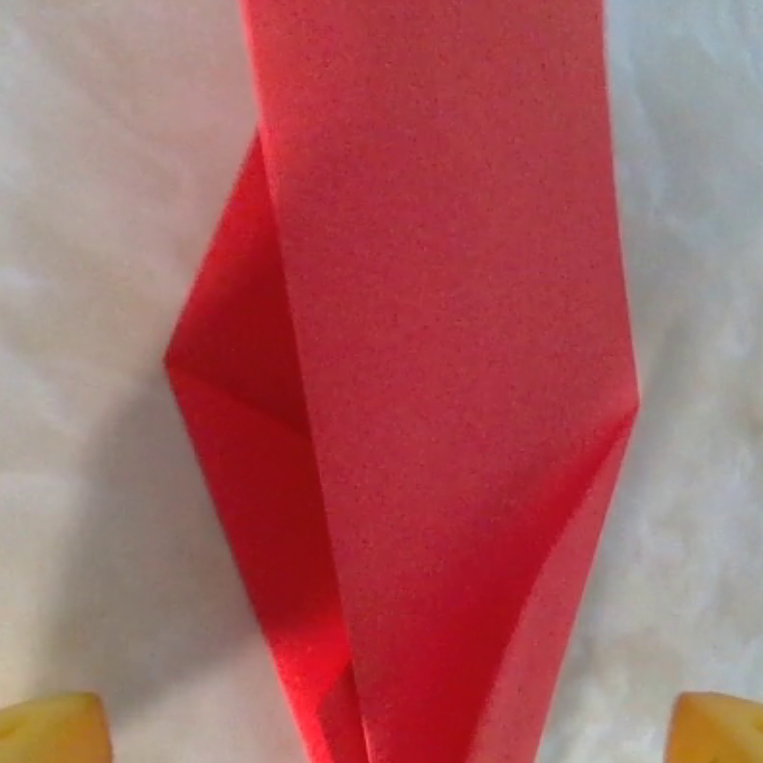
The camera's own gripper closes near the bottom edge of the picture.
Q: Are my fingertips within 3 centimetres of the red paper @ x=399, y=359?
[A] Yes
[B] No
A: [B]
